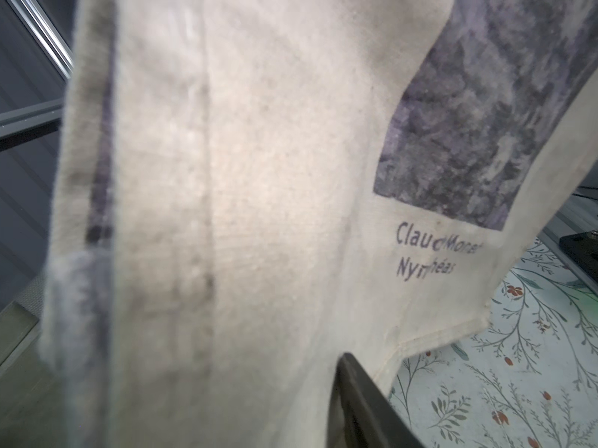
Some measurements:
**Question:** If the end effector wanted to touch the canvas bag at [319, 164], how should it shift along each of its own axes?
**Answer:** 1.2 cm to the right, 7.0 cm up and 0.7 cm forward

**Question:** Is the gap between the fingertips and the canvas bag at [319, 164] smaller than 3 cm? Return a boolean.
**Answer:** False

